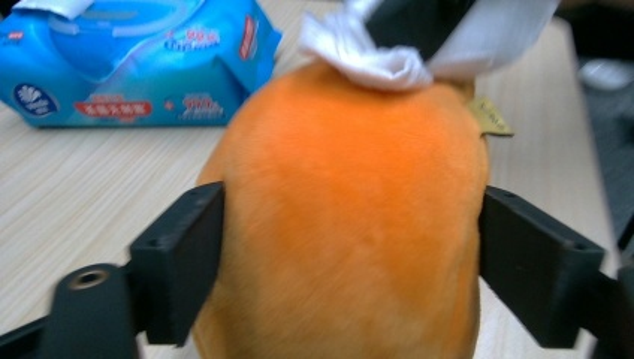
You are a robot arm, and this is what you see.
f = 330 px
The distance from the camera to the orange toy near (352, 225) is 7.3 cm.
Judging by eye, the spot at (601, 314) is 6.1 cm from the camera.
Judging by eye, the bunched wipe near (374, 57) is 8.3 cm from the camera.
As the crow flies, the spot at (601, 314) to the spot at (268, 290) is 6.6 cm.
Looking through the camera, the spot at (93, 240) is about 20.1 cm away.
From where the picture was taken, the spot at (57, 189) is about 23.1 cm away.
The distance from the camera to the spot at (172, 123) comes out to 26.0 cm.
